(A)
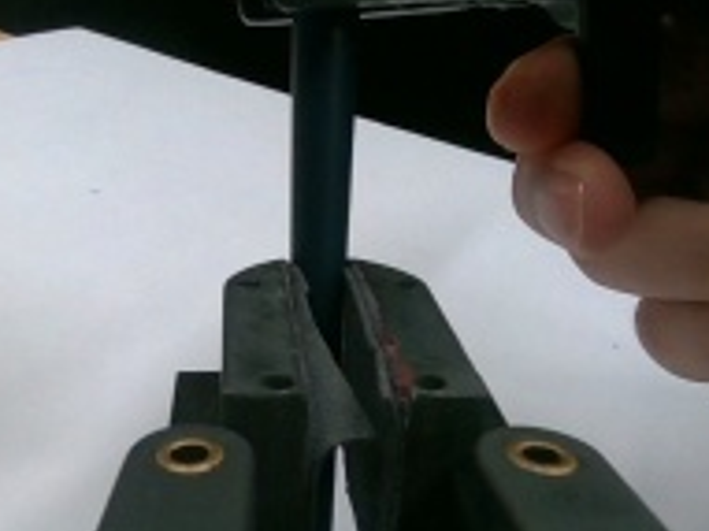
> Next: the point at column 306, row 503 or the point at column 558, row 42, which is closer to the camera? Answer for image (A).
The point at column 306, row 503.
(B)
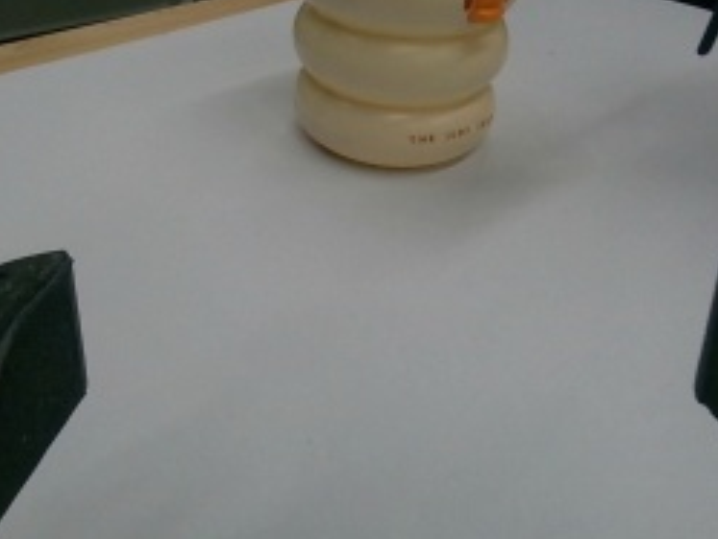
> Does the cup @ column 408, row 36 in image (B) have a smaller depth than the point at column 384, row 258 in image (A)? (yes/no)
Yes.
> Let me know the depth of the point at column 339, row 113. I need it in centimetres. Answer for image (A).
9.4 centimetres.
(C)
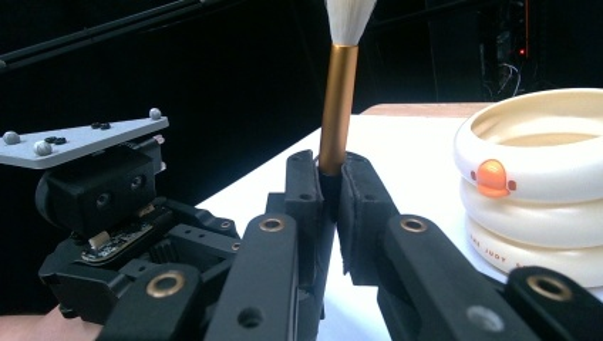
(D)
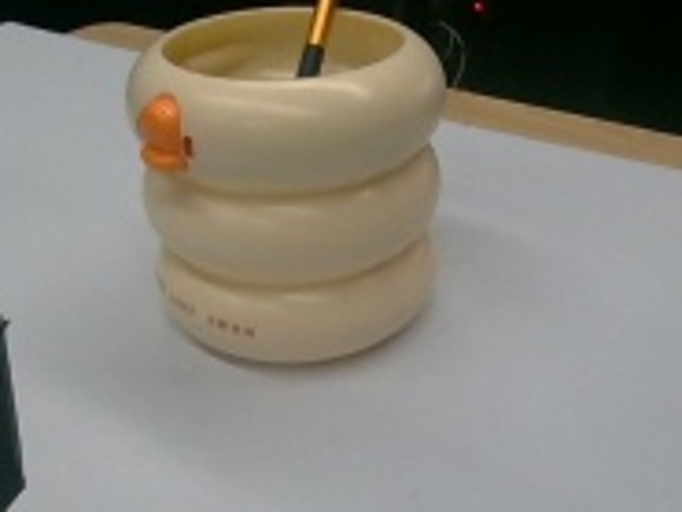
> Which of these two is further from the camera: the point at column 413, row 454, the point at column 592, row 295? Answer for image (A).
The point at column 592, row 295.
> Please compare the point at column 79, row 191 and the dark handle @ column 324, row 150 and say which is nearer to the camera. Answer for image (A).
The dark handle @ column 324, row 150.
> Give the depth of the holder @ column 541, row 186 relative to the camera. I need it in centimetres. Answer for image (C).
15.6 centimetres.
